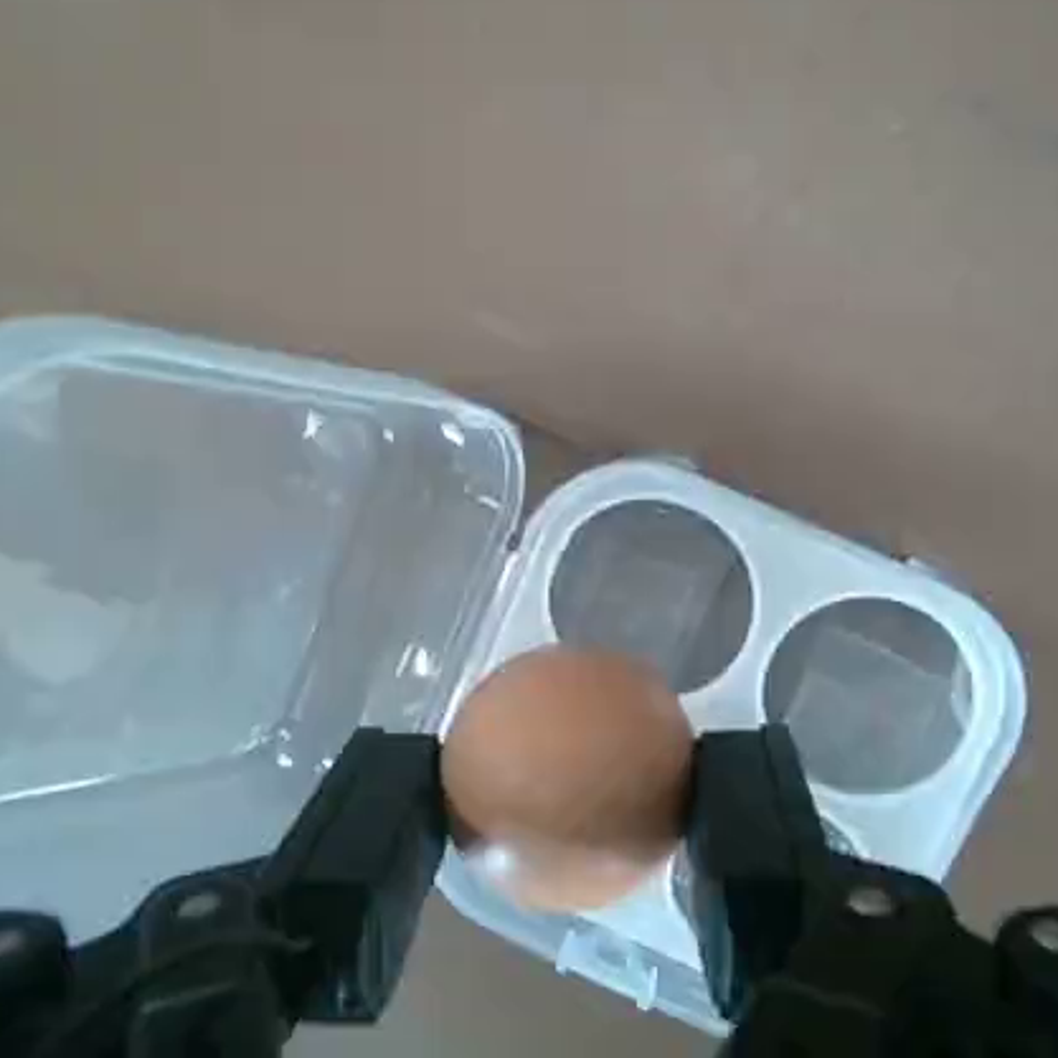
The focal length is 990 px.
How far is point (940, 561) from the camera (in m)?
0.22
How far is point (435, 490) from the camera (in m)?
0.19
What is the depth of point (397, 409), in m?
0.17
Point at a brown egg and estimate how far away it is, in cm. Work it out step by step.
Pixel: (567, 754)
Edges: (542, 909), (585, 652)
Size in the image = sqrt((585 - 542)**2 + (909 - 652)**2) = 261 px
Physical size ~ 3.3 cm
Depth = focal length * physical size / size in the image = 990 * 3.3 / 261 = 12.5 cm
